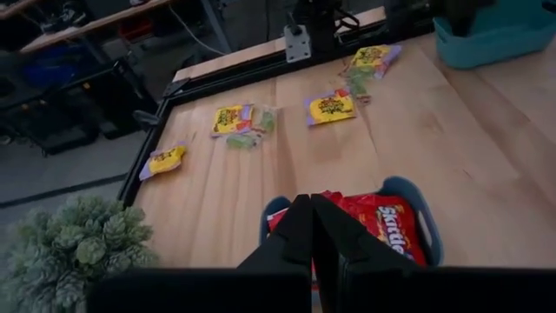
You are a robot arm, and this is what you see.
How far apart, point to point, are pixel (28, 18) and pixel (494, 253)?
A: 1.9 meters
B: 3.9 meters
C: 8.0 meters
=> B
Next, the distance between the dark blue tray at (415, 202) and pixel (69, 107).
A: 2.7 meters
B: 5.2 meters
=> A
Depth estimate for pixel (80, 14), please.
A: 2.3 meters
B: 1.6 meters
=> A
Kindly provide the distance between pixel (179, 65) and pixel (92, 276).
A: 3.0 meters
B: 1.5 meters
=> A
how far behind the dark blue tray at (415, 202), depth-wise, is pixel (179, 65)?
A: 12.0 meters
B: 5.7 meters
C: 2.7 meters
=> C
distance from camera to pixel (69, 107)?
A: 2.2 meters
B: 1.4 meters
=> A
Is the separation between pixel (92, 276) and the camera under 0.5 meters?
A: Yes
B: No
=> A
